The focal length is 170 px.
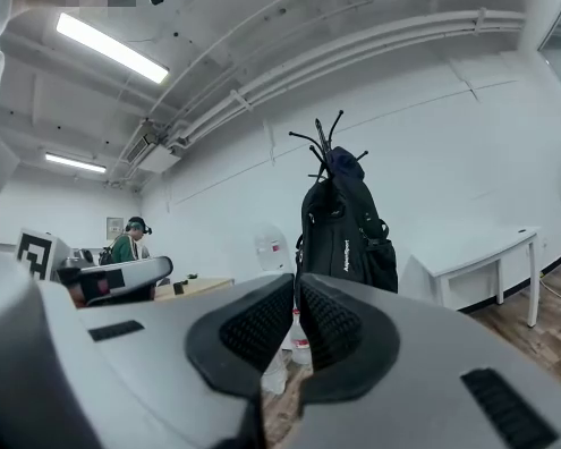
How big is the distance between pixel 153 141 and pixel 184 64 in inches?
51.40

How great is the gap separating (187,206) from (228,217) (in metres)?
1.063

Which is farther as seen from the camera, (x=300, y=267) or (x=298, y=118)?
(x=298, y=118)

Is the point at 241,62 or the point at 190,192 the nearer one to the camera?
the point at 241,62

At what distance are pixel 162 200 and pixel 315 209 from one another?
153.99 inches

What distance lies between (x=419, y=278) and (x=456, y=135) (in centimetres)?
142.3

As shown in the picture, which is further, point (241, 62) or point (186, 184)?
point (186, 184)

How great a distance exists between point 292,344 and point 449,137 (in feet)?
8.084

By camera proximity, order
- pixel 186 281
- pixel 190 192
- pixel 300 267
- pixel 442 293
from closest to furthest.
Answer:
pixel 300 267 < pixel 442 293 < pixel 186 281 < pixel 190 192

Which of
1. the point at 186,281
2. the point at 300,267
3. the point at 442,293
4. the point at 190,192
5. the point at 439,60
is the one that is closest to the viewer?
the point at 300,267

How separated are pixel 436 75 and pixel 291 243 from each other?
8.375 feet

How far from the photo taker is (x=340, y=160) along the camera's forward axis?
26.05 inches

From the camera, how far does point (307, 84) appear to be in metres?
1.763

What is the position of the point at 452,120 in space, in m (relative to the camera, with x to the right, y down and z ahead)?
(1.676, -0.951, 0.981)

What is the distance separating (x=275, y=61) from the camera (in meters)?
1.846

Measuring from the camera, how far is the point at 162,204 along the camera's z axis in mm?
3404

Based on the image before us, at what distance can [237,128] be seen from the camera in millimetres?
2322

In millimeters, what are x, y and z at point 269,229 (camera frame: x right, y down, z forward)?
(-118, 54, 1790)

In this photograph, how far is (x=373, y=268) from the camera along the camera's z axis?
460 millimetres

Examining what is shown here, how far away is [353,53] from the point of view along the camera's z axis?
1070mm

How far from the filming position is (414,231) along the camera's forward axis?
4.220 ft

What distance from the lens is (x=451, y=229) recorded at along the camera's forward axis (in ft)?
3.628

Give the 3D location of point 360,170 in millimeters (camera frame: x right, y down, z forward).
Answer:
(331, -217, 632)
